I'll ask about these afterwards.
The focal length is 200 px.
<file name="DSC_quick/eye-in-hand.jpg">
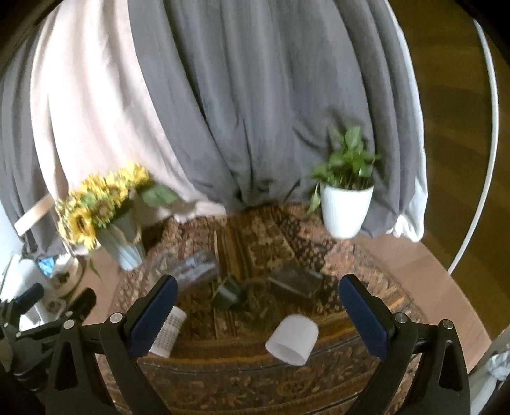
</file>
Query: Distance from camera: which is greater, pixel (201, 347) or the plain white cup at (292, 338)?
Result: Pixel (201, 347)
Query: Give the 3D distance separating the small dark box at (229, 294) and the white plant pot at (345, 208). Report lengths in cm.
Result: 31.4 cm
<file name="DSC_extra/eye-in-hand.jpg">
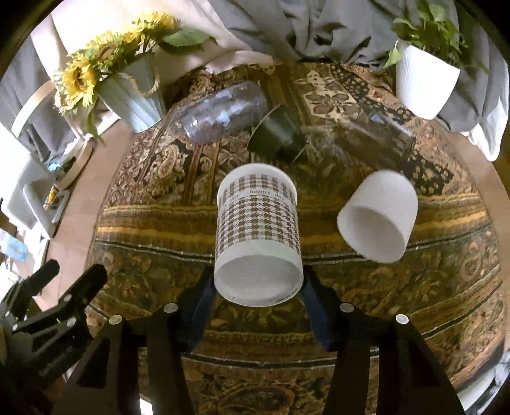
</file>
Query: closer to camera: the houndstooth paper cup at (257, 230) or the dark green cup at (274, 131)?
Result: The houndstooth paper cup
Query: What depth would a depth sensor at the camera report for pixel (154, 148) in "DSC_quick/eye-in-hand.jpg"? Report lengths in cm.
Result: 45.5 cm
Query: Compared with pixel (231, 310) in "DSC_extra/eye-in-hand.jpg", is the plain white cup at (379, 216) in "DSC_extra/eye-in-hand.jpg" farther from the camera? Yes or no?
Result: No
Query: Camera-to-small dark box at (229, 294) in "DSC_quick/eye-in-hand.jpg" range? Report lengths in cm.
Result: 32.7 cm
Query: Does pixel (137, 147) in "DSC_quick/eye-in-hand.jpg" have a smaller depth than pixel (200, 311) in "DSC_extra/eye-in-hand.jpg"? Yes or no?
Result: No
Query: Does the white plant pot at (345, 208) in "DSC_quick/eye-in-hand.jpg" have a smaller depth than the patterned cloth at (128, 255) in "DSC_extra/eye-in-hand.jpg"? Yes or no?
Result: No
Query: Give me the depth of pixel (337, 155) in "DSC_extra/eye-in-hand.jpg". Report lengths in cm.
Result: 23.4 cm
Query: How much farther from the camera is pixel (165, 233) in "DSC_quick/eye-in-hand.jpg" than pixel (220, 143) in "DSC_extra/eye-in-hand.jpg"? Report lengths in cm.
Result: 32.0 cm
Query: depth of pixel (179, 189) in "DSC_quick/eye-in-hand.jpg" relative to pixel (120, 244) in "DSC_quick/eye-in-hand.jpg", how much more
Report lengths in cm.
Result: 12.0 cm
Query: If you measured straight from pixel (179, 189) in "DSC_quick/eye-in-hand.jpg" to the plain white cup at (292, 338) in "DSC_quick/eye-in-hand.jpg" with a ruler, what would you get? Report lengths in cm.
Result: 47.7 cm
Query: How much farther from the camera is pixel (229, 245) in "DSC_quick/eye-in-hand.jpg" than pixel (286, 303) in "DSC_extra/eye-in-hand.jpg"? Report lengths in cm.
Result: 35.9 cm
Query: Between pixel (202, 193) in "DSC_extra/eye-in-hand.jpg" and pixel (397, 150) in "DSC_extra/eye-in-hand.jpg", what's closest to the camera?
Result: Pixel (397, 150) in "DSC_extra/eye-in-hand.jpg"
